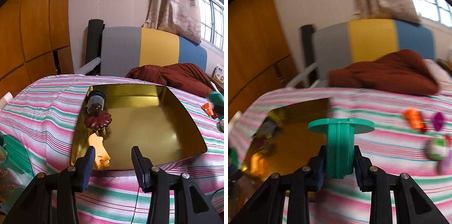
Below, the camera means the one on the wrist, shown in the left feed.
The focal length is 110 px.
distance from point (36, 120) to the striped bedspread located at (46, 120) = 0.07 meters
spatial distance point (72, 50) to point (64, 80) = 0.98 meters
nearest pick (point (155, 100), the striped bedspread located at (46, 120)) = the striped bedspread located at (46, 120)
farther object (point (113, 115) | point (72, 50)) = point (72, 50)
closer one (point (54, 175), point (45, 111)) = point (54, 175)
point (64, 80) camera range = 0.53 meters
